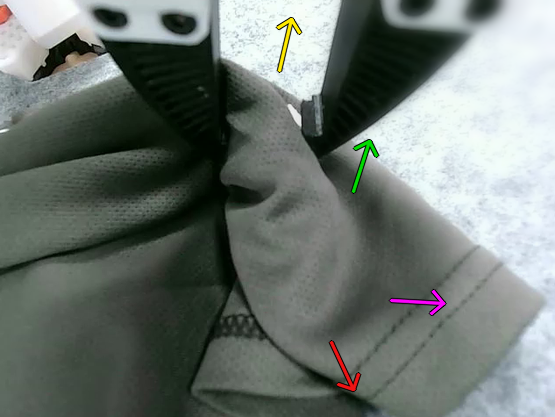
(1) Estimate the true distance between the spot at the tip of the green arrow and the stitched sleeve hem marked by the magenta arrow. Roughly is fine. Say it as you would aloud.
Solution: Seven centimetres.
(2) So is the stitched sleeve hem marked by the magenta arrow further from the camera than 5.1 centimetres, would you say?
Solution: Yes.
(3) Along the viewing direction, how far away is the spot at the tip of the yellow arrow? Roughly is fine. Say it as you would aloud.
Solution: Twenty-two centimetres.
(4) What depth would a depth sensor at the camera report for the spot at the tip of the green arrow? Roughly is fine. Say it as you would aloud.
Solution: Fifteen centimetres.
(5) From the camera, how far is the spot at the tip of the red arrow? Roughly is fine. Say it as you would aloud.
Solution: Ten centimetres.
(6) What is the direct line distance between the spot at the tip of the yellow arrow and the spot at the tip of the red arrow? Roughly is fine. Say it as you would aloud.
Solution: Nineteen centimetres.
